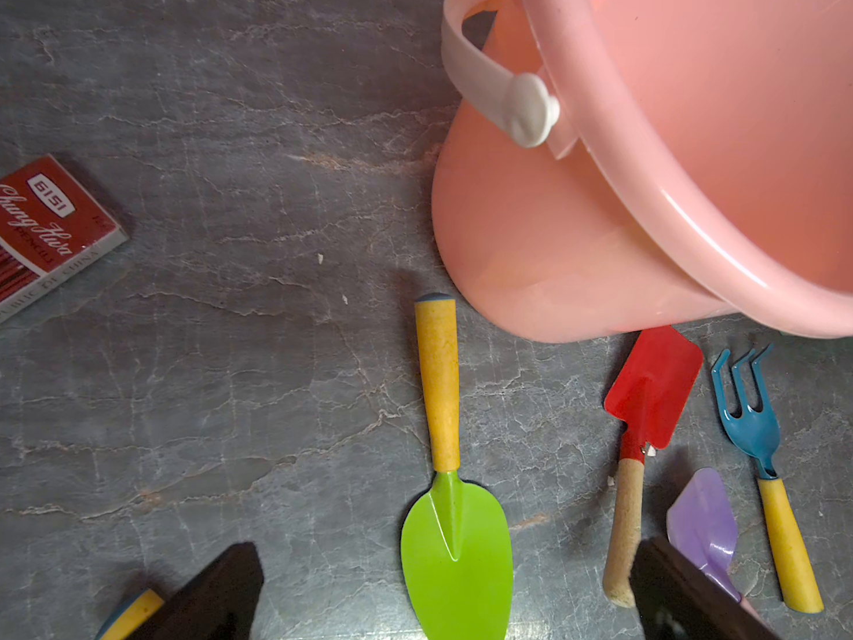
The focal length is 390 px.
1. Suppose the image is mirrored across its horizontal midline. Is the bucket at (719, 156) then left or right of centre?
right
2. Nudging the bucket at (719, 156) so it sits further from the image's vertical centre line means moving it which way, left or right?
right
